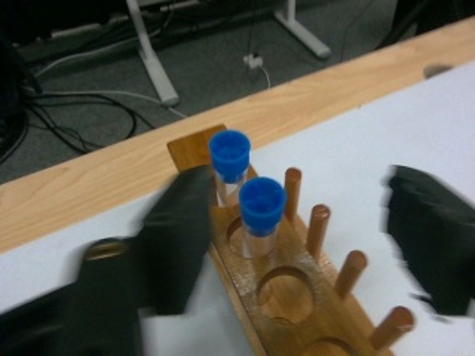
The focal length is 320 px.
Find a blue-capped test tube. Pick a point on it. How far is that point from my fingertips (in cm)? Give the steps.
Where the fingertips would meet: pixel (297, 200), depth: about 11.4 cm
Blue-capped test tube: pixel (261, 193), depth: about 11.3 cm
Forward = object depth - fingertip depth = 11.3 - 11.4 = -0.1 cm
Right of the fingertips: about -1.2 cm
Down from the fingertips: about -0.2 cm
Total distance = sqrt(forward^2 + right^2 + down^2) = sqrt((-0.1)^2 + (-1.2)^2 + (-0.2)^2) = 1.2 cm
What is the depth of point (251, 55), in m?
1.501
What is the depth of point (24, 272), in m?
0.224
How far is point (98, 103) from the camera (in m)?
1.342
